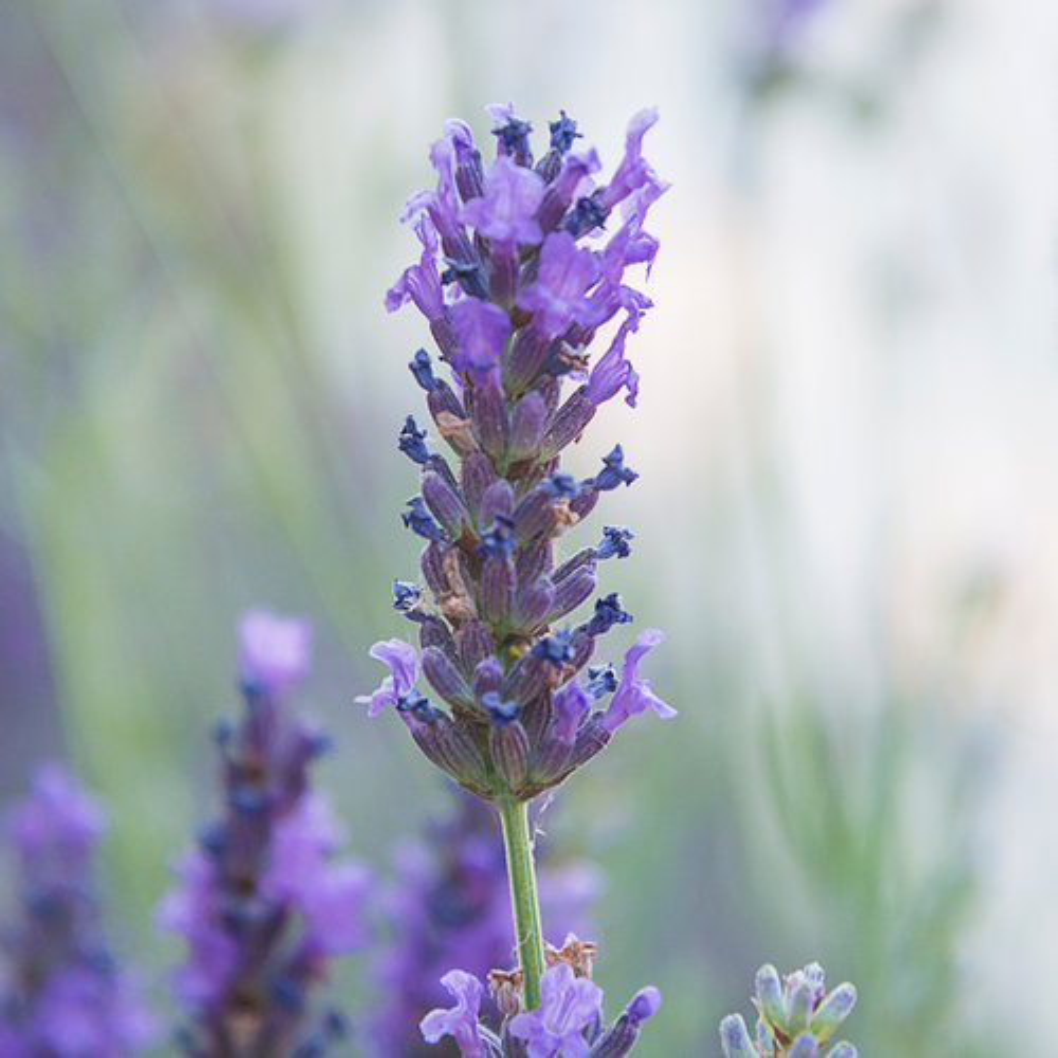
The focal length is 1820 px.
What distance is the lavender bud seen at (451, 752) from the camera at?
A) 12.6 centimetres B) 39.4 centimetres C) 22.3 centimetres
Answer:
A)
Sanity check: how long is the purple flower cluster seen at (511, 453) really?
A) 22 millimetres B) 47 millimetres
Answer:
B)
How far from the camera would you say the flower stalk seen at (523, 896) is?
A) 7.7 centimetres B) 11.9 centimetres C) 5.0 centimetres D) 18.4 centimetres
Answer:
B)
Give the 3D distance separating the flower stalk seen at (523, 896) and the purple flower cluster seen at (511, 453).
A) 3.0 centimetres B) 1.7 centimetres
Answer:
A)
